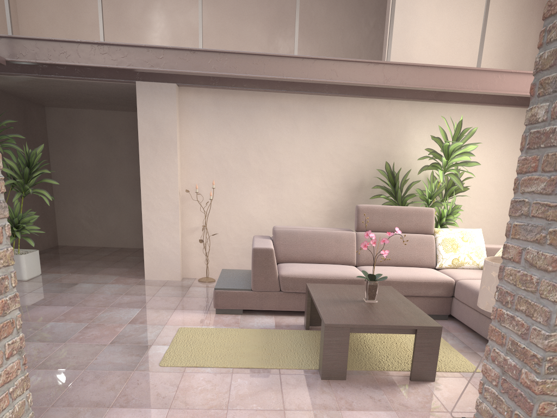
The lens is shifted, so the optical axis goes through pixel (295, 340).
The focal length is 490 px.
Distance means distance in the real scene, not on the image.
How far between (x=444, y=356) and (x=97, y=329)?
256cm

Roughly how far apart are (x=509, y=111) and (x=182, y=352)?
4642mm

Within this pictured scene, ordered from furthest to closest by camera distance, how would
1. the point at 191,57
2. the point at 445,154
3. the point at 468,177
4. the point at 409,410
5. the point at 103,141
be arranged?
1. the point at 103,141
2. the point at 468,177
3. the point at 445,154
4. the point at 191,57
5. the point at 409,410

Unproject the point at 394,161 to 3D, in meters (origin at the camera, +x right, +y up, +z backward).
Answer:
(1.11, 2.02, -5.56)

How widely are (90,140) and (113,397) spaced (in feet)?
20.6

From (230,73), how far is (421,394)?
3523 mm

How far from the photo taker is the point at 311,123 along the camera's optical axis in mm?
5379

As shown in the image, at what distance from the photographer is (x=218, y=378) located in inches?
114

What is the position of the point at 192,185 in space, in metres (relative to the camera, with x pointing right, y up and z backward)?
(-1.14, 1.73, -5.49)

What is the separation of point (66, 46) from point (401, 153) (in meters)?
3.47

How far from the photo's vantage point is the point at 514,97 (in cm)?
542

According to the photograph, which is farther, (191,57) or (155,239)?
(155,239)

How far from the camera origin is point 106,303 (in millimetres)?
4452

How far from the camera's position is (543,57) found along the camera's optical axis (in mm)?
1611

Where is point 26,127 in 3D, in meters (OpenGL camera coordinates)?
(-3.67, 2.92, -6.74)

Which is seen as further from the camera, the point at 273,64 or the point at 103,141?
the point at 103,141

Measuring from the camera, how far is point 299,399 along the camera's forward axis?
267 cm

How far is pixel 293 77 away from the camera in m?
4.59

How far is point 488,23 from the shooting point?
17.3 feet

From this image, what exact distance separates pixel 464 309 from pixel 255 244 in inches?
73.2

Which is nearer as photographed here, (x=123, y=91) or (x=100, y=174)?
(x=123, y=91)

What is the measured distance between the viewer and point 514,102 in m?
5.44

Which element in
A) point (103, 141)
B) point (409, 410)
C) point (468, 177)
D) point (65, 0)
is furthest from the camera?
point (103, 141)
